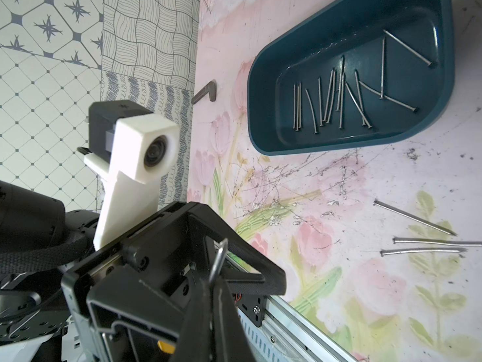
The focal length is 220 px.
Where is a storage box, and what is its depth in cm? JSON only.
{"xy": [257, 111], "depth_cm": 39.0}
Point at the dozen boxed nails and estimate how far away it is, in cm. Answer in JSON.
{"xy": [340, 101], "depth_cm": 31.6}
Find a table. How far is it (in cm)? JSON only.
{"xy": [374, 172], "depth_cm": 28.6}
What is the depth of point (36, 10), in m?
0.487
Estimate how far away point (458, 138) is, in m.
0.225
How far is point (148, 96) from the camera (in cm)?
64.9
